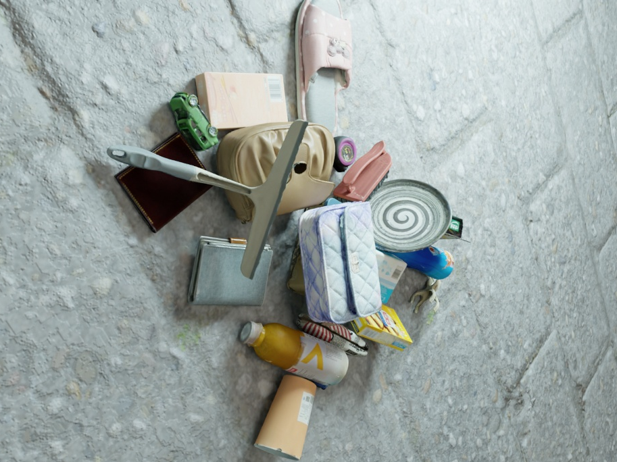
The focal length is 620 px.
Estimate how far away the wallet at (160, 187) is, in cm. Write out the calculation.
Edge pixels: (132, 203), (198, 157)
Physical size ≈ 11.4 cm
Size in pixels = √((198 - 132)² + (203 - 157)²) = 80 px
Distance from the camera = focal length · physical size / size in pixels = 620 · 11.4 / 80 = 88.3 cm
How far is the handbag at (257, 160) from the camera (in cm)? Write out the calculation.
Edge pixels: (216, 171), (333, 171)
Physical size ≈ 18.4 cm
Size in pixels = 333 - 216 = 117 px
Distance from the camera = focal length · physical size / size in pixels = 620 · 18.4 / 117 = 97.5 cm
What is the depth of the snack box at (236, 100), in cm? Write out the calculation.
Edge pixels: (198, 100), (285, 100)
Physical size ≈ 13.7 cm
Size in pixels = 285 - 198 = 87 px
Distance from the camera = focal length · physical size / size in pixels = 620 · 13.7 / 87 = 97.6 cm
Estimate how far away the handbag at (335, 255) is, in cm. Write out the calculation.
Edge pixels: (332, 205), (346, 322)
Physical size ≈ 19.4 cm
Size in pixels = √((346 - 332)² + (322 - 205)²) = 118 px
Distance from the camera = focal length · physical size / size in pixels = 620 · 19.4 / 118 = 101.9 cm
